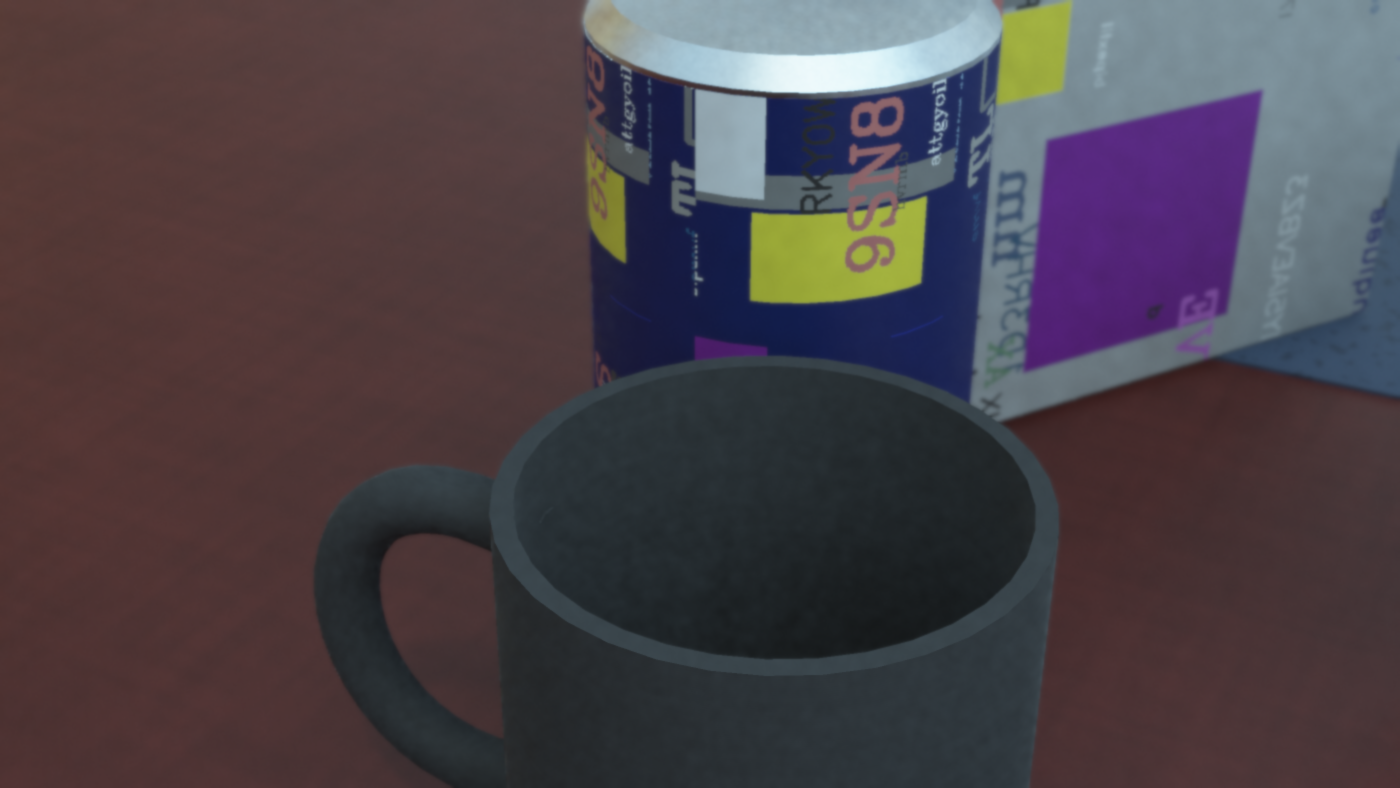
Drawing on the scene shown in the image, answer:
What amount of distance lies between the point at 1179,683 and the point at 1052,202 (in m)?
0.106

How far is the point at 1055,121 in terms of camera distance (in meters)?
0.391

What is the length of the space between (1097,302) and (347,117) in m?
0.251

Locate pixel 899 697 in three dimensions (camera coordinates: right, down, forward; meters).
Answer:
(0.023, 0.035, 0.227)

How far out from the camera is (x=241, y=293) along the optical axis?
47.8cm

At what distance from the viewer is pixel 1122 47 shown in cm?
39.1

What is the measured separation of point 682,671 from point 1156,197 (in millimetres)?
228

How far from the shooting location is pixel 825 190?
0.287 m

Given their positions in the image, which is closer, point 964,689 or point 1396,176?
point 964,689

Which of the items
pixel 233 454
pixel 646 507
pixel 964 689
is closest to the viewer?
pixel 964 689

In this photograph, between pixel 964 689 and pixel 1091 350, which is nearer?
pixel 964 689

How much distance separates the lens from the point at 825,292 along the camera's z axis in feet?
0.971

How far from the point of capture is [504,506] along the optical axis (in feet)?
0.823

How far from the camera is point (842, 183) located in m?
0.287

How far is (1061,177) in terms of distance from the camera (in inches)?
15.72

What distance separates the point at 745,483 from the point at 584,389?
0.493 ft

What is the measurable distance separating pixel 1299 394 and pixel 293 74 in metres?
0.324

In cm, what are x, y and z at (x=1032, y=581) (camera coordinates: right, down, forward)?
(4.1, 2.3, 23.7)

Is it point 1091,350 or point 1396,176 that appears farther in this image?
point 1396,176

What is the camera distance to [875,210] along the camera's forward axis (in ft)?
0.954

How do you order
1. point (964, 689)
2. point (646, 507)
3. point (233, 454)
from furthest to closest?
point (233, 454) > point (646, 507) > point (964, 689)

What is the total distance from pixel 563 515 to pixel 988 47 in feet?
0.315

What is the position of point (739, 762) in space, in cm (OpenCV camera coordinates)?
(0.5, 4.3, 22.9)
